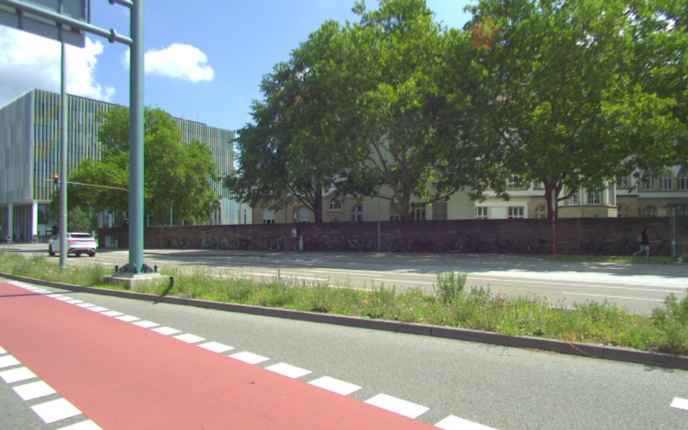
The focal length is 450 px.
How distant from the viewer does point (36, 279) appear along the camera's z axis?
13.3 m

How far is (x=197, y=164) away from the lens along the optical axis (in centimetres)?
5092

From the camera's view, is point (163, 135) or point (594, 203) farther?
point (594, 203)

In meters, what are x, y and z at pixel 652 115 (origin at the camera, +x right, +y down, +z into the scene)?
(14.47, -4.53, 20.71)

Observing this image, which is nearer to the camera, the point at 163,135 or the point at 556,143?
the point at 556,143

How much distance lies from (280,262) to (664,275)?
1981 cm

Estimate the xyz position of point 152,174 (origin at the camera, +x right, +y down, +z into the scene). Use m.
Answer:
(-20.29, -4.15, 48.38)

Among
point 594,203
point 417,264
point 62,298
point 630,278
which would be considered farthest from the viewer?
point 594,203

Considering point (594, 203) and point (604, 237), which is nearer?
point (604, 237)

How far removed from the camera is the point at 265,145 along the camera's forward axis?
106 ft

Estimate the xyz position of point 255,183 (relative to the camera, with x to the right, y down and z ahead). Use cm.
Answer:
(-745, -257, 3811)

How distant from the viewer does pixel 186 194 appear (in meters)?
52.4

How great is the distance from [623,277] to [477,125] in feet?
33.4

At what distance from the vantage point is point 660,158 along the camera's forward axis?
2377 centimetres

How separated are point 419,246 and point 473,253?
3.66 metres

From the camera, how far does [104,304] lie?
9.09 m

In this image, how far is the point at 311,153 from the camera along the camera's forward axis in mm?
29223

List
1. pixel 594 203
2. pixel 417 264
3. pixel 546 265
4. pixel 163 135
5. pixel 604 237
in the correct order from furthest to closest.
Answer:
pixel 594 203
pixel 163 135
pixel 604 237
pixel 417 264
pixel 546 265

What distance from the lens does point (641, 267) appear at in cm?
1702

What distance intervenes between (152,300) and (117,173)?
42.6 meters

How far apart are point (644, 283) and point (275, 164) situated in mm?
23971

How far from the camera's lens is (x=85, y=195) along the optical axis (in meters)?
45.7

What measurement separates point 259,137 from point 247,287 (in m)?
25.3
